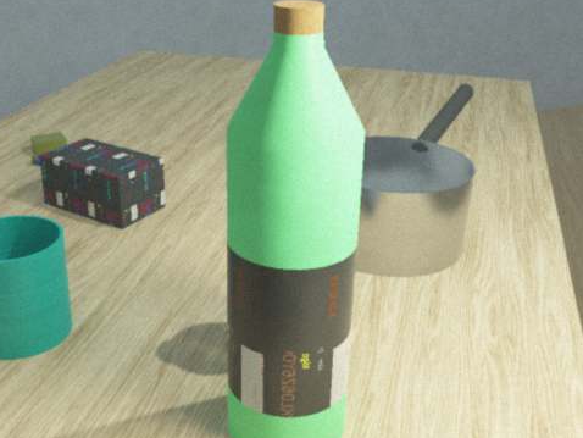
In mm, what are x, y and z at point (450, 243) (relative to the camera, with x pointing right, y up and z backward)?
(164, -25, -780)

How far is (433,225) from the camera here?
0.754 m

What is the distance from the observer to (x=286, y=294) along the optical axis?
0.475 meters

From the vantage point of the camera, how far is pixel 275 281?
472 millimetres

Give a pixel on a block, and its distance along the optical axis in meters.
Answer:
[46,142], 1.045 meters

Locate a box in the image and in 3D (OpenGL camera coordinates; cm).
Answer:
[103,182], at (-21.4, 4.1, -84.0)

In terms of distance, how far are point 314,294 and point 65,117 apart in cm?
86.2

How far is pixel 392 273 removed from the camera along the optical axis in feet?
2.536

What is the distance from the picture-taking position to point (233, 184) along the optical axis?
1.529 ft

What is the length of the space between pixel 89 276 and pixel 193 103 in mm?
613

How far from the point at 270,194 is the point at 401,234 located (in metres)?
0.329

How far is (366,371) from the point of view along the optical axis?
63.2 cm

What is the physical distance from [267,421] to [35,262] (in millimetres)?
232

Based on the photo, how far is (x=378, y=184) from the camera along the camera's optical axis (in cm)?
90.6

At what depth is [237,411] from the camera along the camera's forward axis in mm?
537

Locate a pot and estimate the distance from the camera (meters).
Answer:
[420, 217], 0.745 meters

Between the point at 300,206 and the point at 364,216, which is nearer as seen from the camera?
the point at 300,206

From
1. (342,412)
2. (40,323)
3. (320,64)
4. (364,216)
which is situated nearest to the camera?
(320,64)

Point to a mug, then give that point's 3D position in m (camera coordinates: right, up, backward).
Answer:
[10, 290], at (-0.228, -0.058, -0.600)

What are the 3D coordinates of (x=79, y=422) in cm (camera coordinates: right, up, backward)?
(-15.9, -15.2, -56.3)
